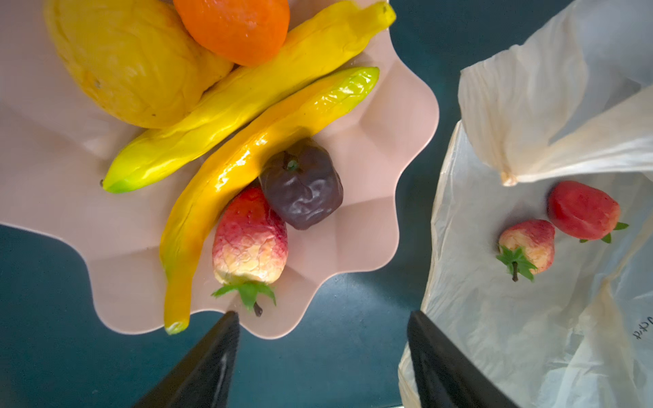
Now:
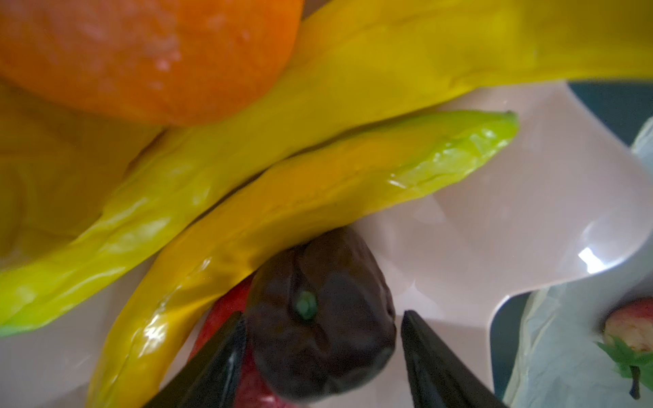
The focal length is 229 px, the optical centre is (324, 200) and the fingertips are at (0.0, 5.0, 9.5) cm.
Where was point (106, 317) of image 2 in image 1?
[165, 207]
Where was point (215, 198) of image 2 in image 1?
[240, 122]
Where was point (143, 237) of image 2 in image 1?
[204, 139]
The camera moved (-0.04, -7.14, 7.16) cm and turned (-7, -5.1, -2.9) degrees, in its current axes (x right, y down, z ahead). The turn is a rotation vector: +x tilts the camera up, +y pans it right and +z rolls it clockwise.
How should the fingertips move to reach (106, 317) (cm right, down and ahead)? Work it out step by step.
Same point in image 1: (165, 207)
Lens distortion: small
With the camera's turn undone = (165, 207) rotated by (7, 5.1, 2.9) degrees = (193, 172)
Disparity in y = 172 - 317 = -145 px
Pixels from centre = 172 - 200 = -28 px
Depth = (focal length * move down - pixels from centre * move ahead) / disparity = (229 * (-7.14) - (-28) * 7.16) / (-145) = (-1635.06 - (-200.48)) / (-145) = -1434.58 / (-145) = 9.9 cm
Right of the camera: about -9.5 cm
Down from the camera: about 4.8 cm
From the fingertips = (right, down, depth) - fingertips = (-9.5, 4.8, 9.9) - (0.0, 5.0, 9.5) = (-9.5, -0.2, 0.4) cm
Between the fingers? no
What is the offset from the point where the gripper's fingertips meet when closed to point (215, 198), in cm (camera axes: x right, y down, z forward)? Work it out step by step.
Same point in image 1: (240, 122)
Lens distortion: small, but non-square pixels can throw off triangulation
Depth by eye: about 8.0 cm
Right of the camera = (x - centre x) * depth / focal length = (215 - 324) * 8.0 / 229 = -3.8 cm
Down from the camera = (y - centre y) * depth / focal length = (198 - 200) * 8.0 / 229 = -0.1 cm
From the fingertips = (right, down, depth) - fingertips = (-3.8, -0.1, 8.0) - (0.0, 5.0, 9.5) = (-3.8, -5.1, -1.5) cm
Between the fingers? no
